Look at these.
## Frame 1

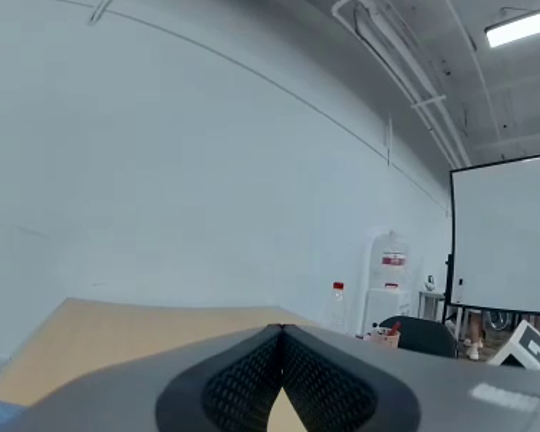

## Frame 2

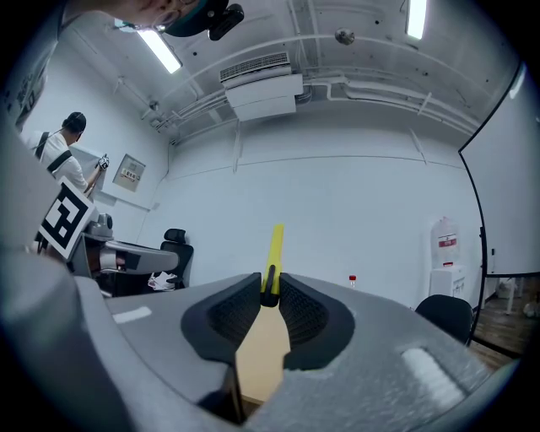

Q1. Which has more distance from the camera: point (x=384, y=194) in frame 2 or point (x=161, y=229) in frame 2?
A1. point (x=161, y=229) in frame 2

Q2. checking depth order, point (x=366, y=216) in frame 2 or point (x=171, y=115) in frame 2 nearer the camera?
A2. point (x=366, y=216) in frame 2

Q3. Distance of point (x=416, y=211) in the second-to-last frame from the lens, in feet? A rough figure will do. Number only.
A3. 8

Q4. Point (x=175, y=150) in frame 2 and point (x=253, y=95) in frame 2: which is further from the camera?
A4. point (x=175, y=150) in frame 2

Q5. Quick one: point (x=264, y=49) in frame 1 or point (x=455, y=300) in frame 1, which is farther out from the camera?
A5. point (x=264, y=49) in frame 1

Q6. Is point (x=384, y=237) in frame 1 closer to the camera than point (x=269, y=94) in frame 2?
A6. no

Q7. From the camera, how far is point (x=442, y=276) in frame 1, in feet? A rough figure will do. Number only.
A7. 10

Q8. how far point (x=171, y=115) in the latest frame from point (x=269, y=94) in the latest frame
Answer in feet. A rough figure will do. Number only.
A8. 6

